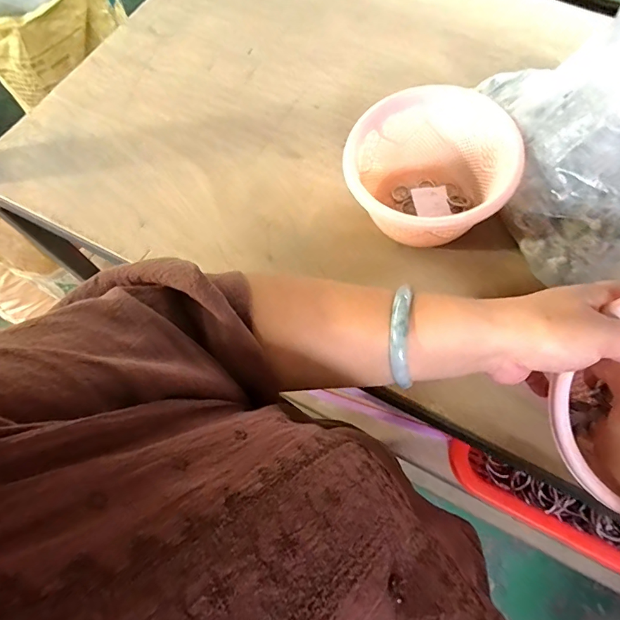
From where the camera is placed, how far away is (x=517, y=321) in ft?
0.794

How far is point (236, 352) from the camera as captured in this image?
0.249m

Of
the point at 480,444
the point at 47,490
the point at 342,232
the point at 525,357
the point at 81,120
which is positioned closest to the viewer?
the point at 47,490

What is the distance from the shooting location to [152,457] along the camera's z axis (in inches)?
6.65

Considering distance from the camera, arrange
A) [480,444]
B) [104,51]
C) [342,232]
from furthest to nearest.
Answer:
[104,51] → [342,232] → [480,444]

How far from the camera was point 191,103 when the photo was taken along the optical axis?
509 mm

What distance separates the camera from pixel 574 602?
3.597 ft

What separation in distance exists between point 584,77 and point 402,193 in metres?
0.178

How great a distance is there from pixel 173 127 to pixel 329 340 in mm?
372

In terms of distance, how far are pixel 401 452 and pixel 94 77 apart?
709 mm

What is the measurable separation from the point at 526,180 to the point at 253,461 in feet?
1.115

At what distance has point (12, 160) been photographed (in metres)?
0.460

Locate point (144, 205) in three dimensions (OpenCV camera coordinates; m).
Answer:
(-0.177, -0.112, 0.451)

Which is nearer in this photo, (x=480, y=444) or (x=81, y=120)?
(x=480, y=444)

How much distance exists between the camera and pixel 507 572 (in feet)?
3.426

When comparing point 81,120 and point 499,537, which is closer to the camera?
point 81,120

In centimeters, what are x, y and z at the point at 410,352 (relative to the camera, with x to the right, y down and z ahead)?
(6.2, 2.6, 26.0)

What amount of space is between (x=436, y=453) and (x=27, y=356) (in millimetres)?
669

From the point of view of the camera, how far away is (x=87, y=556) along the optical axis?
5.23 inches

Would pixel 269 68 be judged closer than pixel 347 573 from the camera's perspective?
No

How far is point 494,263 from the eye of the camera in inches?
16.86

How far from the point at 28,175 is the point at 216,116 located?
218 mm

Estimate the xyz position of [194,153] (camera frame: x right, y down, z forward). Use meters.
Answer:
(-0.132, -0.179, 0.482)
